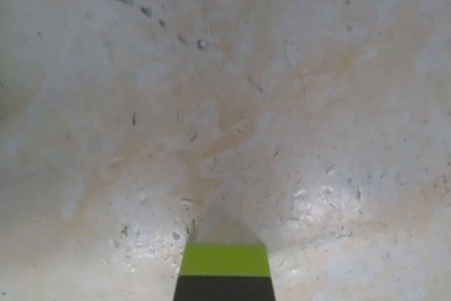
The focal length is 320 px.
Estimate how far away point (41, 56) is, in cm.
9.9
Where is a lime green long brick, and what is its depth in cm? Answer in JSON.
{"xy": [208, 259], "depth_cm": 11.1}
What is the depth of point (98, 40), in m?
0.10
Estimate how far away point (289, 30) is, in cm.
9.5
